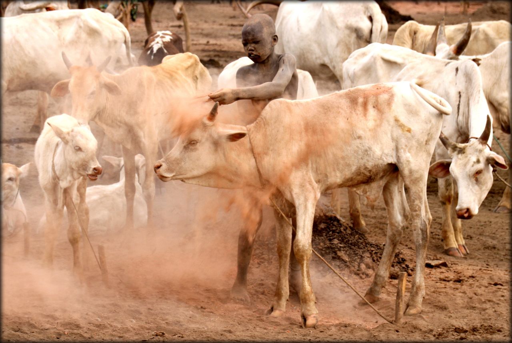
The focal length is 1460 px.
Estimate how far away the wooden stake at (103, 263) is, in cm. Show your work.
Edge pixels: (100, 244), (105, 285)
Actual span ≈ 34.1 cm
Span in the image = √((105 − 100)² + (285 − 244)²) = 41 px
Distance from the camera = focal length × actual span ÷ span in the image = 1460 × 34.1 ÷ 41 = 1214.3 cm
